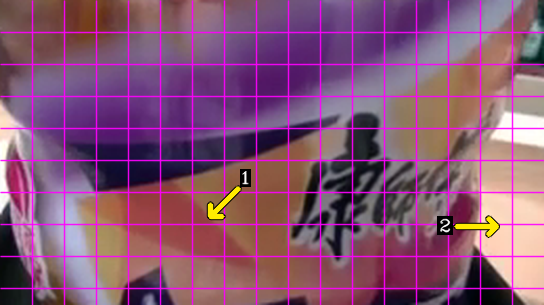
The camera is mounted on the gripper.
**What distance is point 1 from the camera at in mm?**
65

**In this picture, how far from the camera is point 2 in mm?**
594

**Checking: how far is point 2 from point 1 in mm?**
564

